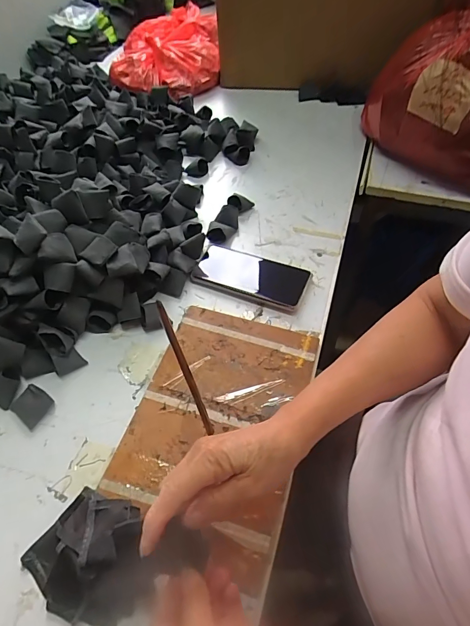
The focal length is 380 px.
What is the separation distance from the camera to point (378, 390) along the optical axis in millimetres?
339

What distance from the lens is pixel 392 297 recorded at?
1155 millimetres

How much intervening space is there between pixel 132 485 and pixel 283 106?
80.2cm

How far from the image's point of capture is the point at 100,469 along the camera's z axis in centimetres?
40.4

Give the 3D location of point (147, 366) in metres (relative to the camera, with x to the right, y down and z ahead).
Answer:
(-0.111, 0.067, 0.477)

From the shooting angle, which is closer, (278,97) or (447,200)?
(447,200)

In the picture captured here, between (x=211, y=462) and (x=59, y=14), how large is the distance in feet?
3.781

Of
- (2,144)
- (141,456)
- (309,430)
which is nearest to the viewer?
(309,430)

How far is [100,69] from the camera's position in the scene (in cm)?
92.7

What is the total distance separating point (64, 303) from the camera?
484mm

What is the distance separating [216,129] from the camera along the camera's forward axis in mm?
726

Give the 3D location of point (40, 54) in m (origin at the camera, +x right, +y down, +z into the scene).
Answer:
(-0.485, -0.644, 0.942)

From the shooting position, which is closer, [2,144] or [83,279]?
[83,279]

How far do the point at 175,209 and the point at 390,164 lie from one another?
402 millimetres

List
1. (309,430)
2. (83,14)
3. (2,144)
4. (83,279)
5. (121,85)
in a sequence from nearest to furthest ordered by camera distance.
(309,430)
(83,279)
(2,144)
(121,85)
(83,14)

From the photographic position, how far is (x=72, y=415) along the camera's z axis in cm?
44.1

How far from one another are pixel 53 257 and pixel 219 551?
37.1cm

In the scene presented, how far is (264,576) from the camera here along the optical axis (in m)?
0.340

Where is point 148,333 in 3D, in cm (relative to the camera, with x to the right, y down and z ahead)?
(-11.6, 2.8, 50.4)

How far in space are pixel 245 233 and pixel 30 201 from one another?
0.308m

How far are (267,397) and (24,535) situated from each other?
280 mm

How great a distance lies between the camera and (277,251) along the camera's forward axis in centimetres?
58.3

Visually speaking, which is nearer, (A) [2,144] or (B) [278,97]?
(A) [2,144]
